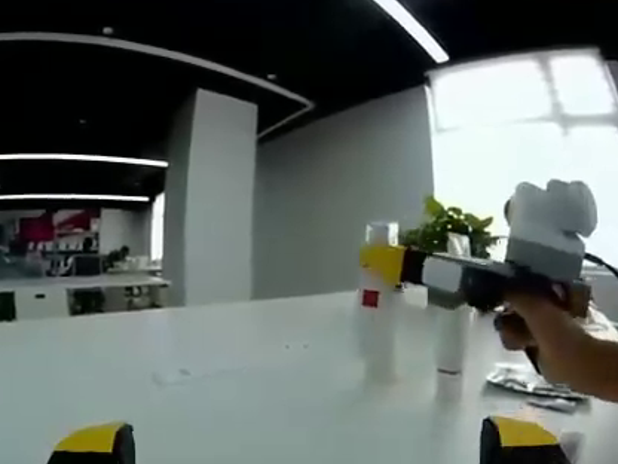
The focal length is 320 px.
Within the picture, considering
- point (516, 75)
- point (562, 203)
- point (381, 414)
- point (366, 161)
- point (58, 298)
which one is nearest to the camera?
point (562, 203)

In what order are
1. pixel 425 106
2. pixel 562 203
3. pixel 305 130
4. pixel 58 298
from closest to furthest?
pixel 562 203 < pixel 58 298 < pixel 425 106 < pixel 305 130

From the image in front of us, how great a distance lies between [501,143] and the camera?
206.0 centimetres

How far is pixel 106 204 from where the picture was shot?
14.860 ft

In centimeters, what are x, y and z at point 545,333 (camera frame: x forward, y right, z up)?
(17.1, 17.3, -6.5)

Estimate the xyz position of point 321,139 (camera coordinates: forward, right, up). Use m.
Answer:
(3.388, 0.141, 1.035)

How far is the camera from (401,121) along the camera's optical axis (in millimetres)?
2675

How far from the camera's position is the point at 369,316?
0.902ft

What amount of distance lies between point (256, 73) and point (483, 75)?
204.9cm

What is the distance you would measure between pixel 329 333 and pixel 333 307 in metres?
0.384

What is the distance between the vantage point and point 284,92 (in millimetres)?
3028

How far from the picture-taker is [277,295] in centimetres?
372.0

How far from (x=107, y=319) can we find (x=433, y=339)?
2.697 ft

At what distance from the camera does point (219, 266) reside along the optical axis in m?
2.775

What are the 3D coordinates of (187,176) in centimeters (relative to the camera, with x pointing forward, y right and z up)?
(263.1, -106.3, 52.2)

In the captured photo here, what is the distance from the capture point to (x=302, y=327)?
2.321 feet

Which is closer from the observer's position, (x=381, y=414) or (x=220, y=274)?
(x=381, y=414)

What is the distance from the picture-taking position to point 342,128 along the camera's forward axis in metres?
3.187

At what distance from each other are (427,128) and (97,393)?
2.778 m

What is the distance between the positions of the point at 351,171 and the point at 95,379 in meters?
2.934

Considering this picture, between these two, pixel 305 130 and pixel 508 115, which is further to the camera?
pixel 305 130

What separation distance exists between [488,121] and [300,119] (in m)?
2.194

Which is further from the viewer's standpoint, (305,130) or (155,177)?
(155,177)
